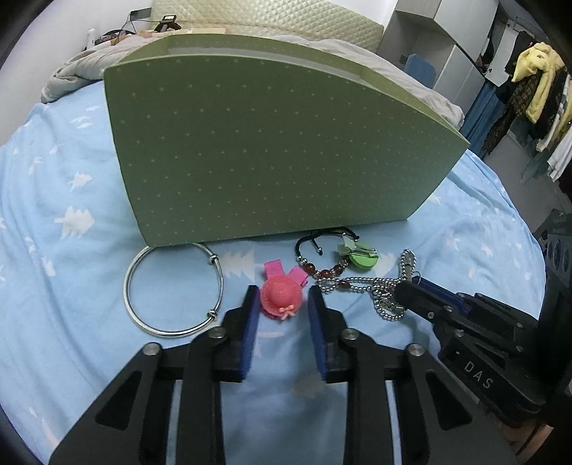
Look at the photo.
distance from camera to the green hair clip seen at (359, 255) ... 156 mm.
distant one of the pink hat hair clip seen at (280, 296), the green dotted box ... The pink hat hair clip.
the pink hat hair clip seen at (280, 296) measured width ... 24 mm.
